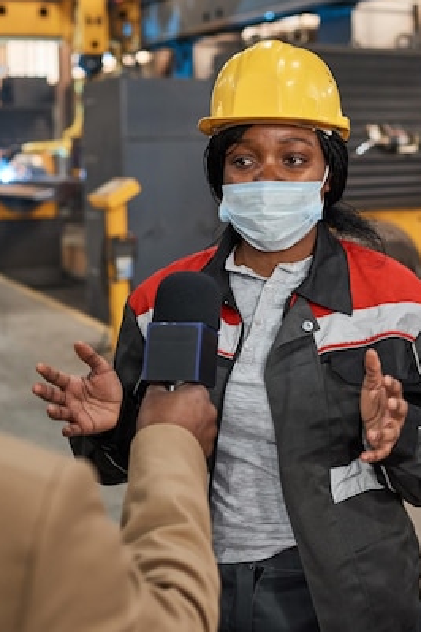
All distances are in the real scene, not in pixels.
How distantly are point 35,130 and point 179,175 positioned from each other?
655cm

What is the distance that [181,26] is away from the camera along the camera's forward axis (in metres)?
9.08

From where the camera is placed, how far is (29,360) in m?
6.83

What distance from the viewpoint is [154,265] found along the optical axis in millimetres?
6914

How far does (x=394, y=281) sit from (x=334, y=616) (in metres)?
0.58

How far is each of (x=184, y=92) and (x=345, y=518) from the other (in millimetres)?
5571

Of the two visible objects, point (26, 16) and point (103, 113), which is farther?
point (26, 16)

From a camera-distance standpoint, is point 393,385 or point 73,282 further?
point 73,282

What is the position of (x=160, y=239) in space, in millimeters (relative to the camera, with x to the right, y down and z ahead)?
(-362, -553, 6854)

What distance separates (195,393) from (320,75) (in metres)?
0.81

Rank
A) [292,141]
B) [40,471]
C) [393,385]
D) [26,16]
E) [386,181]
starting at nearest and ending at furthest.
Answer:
[40,471] < [393,385] < [292,141] < [386,181] < [26,16]

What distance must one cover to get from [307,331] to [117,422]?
366mm

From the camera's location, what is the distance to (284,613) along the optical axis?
1571mm

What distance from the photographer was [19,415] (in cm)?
555

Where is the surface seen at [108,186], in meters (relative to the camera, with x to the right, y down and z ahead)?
(-0.68, -0.87, 6.28)

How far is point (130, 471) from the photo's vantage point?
1.12 meters

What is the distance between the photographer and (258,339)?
1.65 meters

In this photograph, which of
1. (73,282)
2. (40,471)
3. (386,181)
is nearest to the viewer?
(40,471)

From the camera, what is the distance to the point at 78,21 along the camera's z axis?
8.93 m

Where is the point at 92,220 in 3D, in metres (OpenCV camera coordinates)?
(-0.86, -0.69, 6.89)

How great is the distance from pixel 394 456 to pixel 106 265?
4.95 meters

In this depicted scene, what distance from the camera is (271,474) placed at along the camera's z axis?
1.61 meters

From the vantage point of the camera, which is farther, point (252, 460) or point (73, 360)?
point (73, 360)
